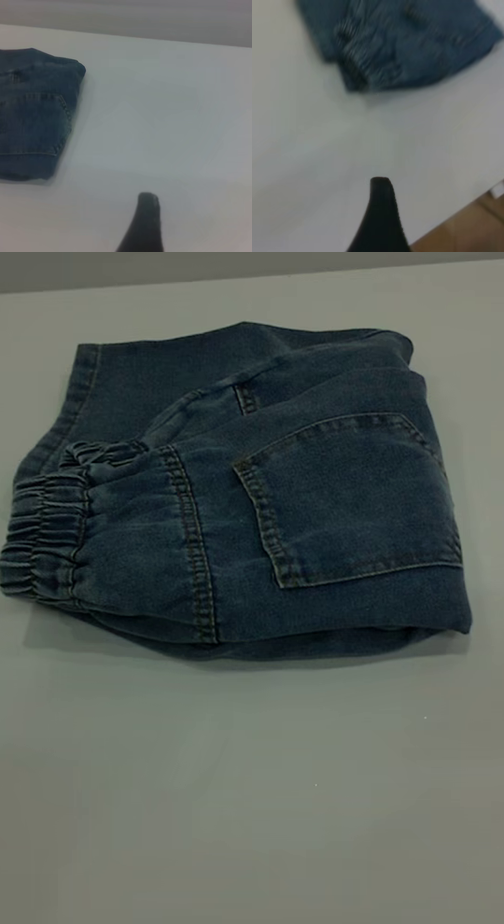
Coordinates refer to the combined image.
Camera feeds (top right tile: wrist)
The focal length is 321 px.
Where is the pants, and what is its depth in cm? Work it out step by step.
Location: (400, 36)
Opposite edges: (317, 45), (493, 45)
Size in pixels = 493 − 317 = 176 px
Actual size ≈ 27.3 cm
Depth = focal length × actual size ÷ size in pixels = 321 × 27.3 ÷ 176 = 49.8 cm
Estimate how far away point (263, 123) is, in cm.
47.8
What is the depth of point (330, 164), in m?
0.45
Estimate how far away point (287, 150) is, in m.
0.46
